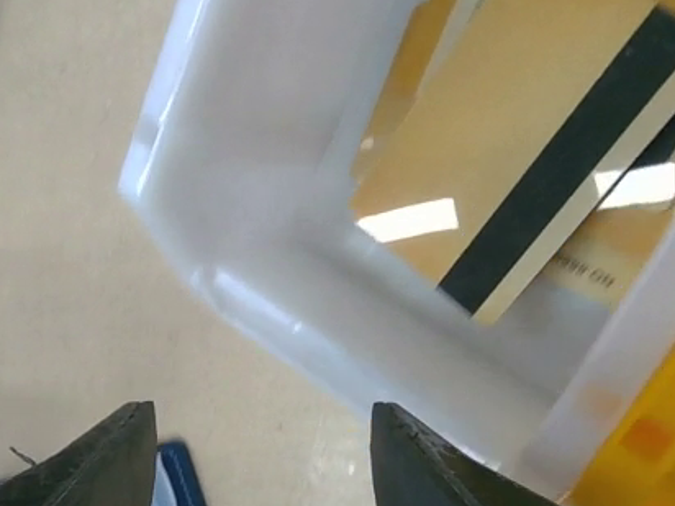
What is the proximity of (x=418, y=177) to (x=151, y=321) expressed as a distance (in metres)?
0.13

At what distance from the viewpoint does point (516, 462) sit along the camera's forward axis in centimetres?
13.5

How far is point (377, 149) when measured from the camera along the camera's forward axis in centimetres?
21.4

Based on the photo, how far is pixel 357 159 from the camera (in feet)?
0.72

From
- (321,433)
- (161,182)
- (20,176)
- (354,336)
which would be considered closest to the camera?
(161,182)

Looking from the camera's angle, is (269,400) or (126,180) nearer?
(126,180)

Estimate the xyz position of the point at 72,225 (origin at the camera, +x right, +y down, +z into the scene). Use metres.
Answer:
(-0.110, -0.012, 0.288)

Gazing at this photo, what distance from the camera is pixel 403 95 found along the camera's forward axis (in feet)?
0.68

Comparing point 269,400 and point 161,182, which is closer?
point 161,182

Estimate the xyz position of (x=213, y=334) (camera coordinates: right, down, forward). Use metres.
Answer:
(-0.046, 0.030, 0.260)

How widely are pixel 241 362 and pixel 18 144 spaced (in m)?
0.14

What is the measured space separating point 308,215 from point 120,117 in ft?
0.31

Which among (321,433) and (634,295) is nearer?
(634,295)

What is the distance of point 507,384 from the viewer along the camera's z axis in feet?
0.65

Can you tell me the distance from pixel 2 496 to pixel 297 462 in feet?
0.57

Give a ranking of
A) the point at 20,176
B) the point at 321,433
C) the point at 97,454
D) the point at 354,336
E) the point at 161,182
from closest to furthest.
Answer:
1. the point at 97,454
2. the point at 161,182
3. the point at 354,336
4. the point at 321,433
5. the point at 20,176

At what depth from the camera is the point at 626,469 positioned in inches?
4.81

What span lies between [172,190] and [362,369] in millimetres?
66

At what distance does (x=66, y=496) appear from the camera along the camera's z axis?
84mm

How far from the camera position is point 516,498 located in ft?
0.30

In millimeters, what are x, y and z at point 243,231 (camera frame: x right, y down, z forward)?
(-28, -6, 209)

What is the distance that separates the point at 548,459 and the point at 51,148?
23.8 cm

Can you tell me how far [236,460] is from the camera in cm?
26.2
